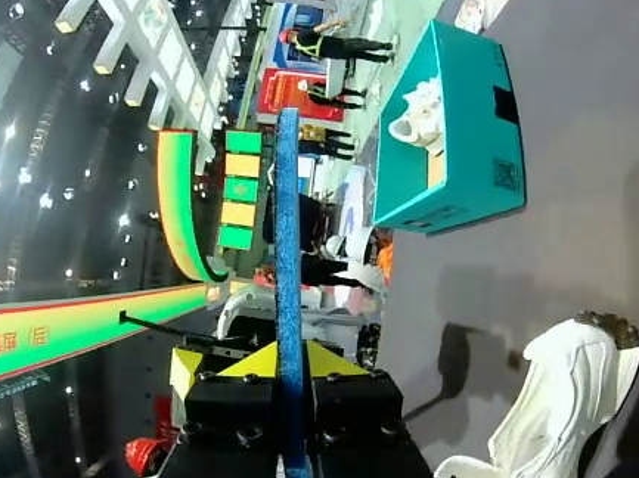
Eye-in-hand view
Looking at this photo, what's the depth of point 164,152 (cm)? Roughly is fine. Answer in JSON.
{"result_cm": 700}
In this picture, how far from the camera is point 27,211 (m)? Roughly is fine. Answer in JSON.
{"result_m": 3.74}
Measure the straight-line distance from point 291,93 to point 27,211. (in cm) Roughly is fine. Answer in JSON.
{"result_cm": 667}
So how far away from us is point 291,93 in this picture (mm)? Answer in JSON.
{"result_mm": 7413}
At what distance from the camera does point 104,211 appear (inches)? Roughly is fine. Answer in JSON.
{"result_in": 225}
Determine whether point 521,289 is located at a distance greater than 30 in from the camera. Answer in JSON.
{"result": false}
